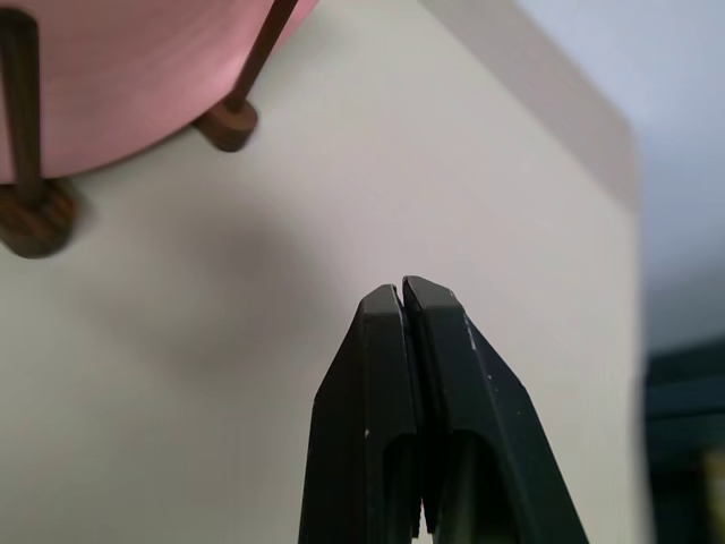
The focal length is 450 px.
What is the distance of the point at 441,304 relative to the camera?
0.077m

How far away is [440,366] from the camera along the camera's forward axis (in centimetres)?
6.5

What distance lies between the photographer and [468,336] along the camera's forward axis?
7.1 cm

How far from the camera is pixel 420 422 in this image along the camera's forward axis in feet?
0.213

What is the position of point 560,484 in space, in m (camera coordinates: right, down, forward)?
(0.026, 0.027, 0.057)

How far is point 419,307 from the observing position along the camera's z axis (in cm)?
7.7

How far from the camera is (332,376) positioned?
0.229 ft

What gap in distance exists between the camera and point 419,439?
0.062 metres

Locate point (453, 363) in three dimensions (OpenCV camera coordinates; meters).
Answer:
(0.014, 0.013, 0.066)

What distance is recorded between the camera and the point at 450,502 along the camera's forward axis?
63 mm

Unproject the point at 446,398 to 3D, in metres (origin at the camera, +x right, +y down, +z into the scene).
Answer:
(0.012, 0.017, 0.061)

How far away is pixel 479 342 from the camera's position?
0.072 metres
